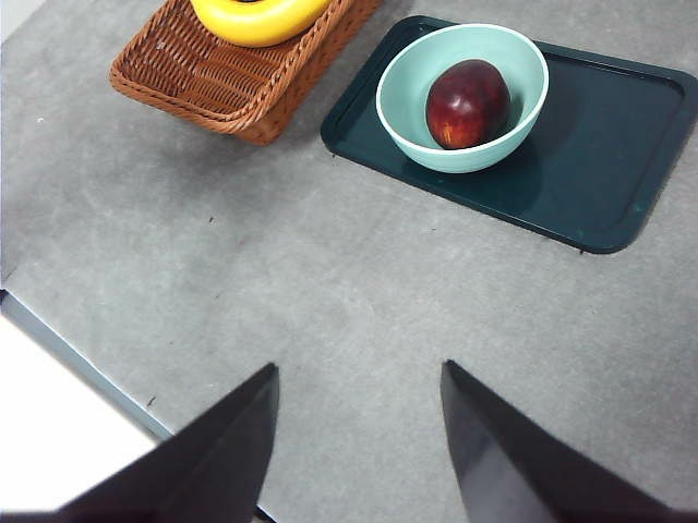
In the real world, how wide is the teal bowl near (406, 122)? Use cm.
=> About 11.9 cm
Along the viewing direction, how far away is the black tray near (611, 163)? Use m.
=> About 0.356 m
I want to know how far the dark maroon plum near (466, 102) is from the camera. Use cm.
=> About 34.6 cm
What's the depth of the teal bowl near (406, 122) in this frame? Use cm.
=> About 38.8 cm
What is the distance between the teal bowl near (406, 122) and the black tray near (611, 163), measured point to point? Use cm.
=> About 15.3 cm
